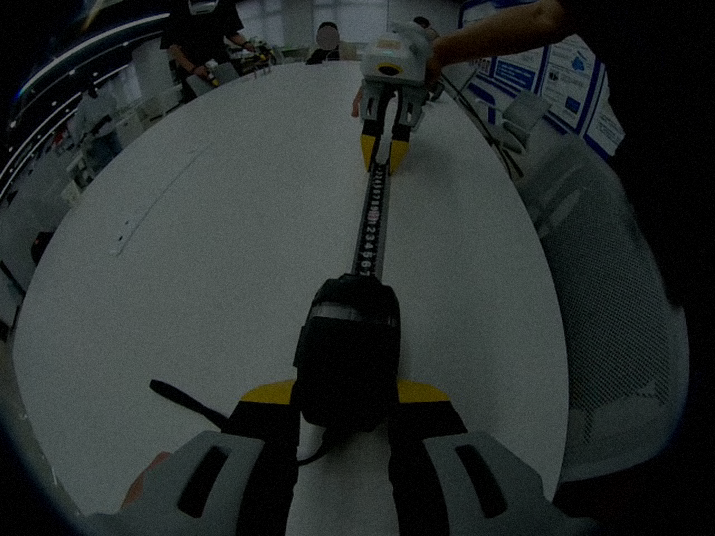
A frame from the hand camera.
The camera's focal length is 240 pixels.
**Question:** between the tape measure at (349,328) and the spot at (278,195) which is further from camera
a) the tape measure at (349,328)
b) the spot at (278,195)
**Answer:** b

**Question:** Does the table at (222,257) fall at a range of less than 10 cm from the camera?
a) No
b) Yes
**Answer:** a

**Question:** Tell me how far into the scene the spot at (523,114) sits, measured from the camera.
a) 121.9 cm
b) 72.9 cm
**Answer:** a

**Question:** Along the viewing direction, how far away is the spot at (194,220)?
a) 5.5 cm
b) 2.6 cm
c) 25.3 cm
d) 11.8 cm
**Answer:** c

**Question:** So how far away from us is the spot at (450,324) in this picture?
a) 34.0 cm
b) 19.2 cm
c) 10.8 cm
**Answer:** b

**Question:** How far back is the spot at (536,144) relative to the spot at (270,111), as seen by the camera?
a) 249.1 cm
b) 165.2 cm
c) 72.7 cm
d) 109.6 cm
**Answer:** c

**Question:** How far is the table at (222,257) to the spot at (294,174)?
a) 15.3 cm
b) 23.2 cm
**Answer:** a

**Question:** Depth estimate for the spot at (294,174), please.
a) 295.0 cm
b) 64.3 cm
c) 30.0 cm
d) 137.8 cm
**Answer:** c

